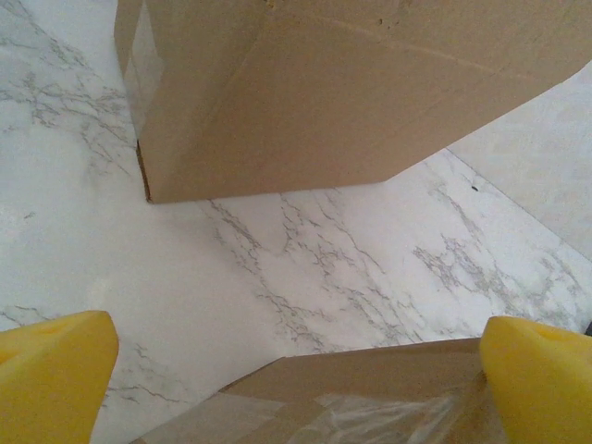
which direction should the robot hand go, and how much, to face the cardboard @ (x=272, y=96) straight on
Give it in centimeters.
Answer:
left: 1.2, up: 4.4
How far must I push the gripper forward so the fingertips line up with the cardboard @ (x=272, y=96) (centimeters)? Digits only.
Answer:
8.5
